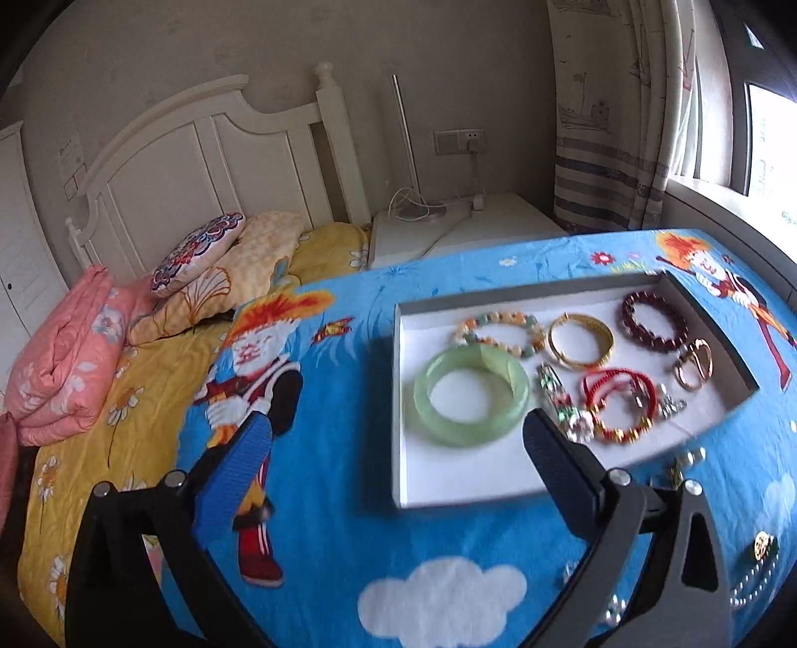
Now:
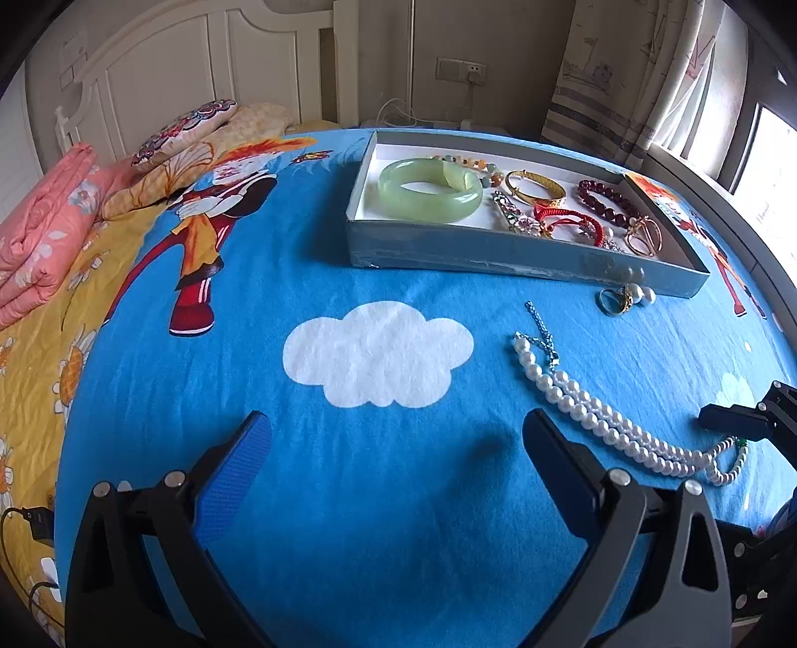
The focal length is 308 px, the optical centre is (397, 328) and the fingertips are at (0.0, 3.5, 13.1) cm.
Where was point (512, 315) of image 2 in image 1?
[564, 544]
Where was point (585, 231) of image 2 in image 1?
[637, 395]
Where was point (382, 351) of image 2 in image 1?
[445, 605]
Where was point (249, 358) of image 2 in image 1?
[328, 615]
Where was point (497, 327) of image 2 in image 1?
[549, 563]
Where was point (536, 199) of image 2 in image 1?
[584, 364]
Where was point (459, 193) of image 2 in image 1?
[505, 401]
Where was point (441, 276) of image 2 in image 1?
[495, 517]
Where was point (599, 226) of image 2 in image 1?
[651, 385]
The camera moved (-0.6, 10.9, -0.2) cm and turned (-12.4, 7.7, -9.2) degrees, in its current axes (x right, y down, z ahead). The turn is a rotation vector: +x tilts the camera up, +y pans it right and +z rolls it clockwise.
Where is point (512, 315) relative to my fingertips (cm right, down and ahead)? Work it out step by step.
Same point in image 1: (564, 544)
Lens distortion: too large to triangulate
Depth ≈ 15.6 cm
Right of the camera ≈ 6.2 cm
Down from the camera ≈ -0.7 cm
Offset = (right, down, depth) - fingertips = (6.2, -0.7, 15.6) - (0.0, 3.5, 13.1) = (6.2, -4.2, 2.5) cm
Between the fingers? no
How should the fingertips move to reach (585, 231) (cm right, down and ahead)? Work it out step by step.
Same point in image 1: (637, 395)
Lens distortion: too large to triangulate
Depth ≈ 19.9 cm
Right of the camera ≈ 14.7 cm
Down from the camera ≈ -7.6 cm
Offset = (right, down, depth) - fingertips = (14.7, -7.6, 19.9) - (0.0, 3.5, 13.1) = (14.7, -11.1, 6.8) cm
Between the fingers? no
